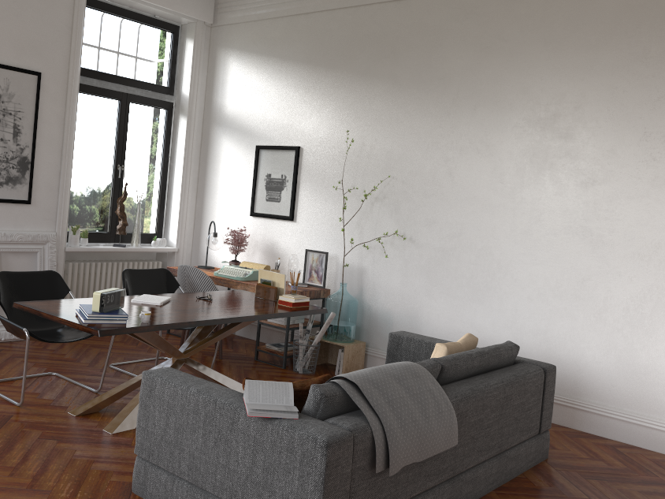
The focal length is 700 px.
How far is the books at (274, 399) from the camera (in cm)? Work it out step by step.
Opposite edges: (243, 397), (293, 400)
Real span ≈ 23.1 cm
Apparent span = √((293 − 243)² + (400 − 397)²) = 50 px
Distance from the camera = focal length × real span / apparent span = 700 × 23.1 / 50 = 323.4 cm
